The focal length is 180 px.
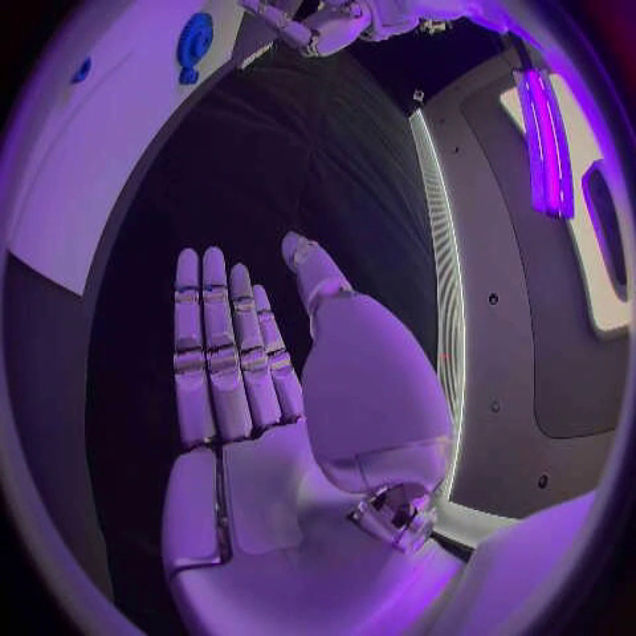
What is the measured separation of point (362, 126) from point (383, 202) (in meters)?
0.565

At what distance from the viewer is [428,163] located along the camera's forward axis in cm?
150.9

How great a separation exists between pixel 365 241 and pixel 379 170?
58.3cm

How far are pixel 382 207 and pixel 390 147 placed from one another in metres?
0.704

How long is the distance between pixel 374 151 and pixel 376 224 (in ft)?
1.838

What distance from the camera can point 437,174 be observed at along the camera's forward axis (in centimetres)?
145.5

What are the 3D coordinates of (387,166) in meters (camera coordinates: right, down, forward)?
(0.565, -0.939, 1.130)

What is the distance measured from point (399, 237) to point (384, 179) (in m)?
0.369

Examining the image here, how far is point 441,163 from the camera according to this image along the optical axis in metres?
1.447

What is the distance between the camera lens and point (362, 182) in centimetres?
93.5

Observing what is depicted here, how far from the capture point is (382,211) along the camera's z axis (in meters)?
1.001

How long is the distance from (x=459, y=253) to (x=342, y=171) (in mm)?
1291

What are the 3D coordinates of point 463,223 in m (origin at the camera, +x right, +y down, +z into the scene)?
(1.430, -0.728, 1.277)

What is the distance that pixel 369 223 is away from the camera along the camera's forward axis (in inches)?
36.09

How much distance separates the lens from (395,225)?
1064mm

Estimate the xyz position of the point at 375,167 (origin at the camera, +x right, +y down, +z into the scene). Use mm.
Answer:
(425, -835, 1036)

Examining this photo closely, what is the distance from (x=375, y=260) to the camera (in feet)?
2.988

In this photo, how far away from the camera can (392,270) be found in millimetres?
986
